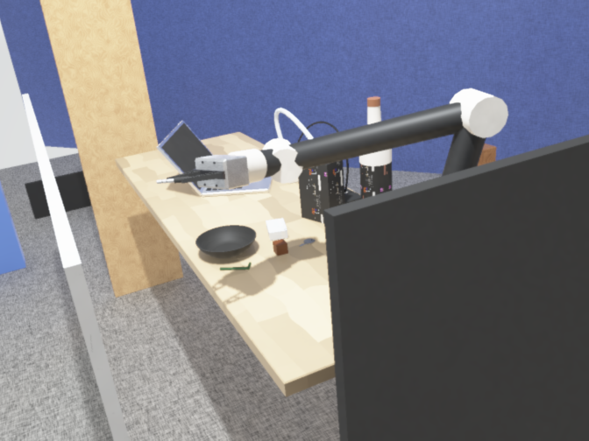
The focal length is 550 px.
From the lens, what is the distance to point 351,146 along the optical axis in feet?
3.46

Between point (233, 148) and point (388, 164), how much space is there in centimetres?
91.4

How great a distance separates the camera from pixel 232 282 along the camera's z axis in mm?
1167

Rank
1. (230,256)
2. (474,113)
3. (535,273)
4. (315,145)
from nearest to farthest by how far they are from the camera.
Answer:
(535,273)
(474,113)
(315,145)
(230,256)

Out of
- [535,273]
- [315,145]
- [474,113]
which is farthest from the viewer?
[315,145]

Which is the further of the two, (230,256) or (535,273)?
(230,256)

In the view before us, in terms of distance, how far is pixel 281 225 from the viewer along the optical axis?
135.7 centimetres

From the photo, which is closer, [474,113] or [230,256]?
[474,113]

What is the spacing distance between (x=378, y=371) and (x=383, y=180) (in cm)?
74.2

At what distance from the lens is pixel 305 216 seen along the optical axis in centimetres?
143.4

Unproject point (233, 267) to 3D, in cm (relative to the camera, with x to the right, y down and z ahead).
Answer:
(-13.5, 10.3, 121.5)

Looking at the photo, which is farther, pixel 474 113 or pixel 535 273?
pixel 474 113

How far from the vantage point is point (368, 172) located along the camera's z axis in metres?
1.32

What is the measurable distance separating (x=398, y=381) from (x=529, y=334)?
21.1cm

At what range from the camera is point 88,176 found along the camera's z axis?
2394 millimetres

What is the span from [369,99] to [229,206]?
51.5 centimetres

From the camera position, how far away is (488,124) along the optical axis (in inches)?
38.51

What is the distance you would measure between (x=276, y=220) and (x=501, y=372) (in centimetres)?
74.2

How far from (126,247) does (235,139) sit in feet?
2.65

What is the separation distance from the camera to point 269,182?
5.507 ft

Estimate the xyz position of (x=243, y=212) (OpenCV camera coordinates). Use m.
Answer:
(-0.141, -0.023, 1.514)

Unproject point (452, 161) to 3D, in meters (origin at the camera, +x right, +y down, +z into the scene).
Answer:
(0.286, -0.108, 1.023)

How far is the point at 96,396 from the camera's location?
200.2cm
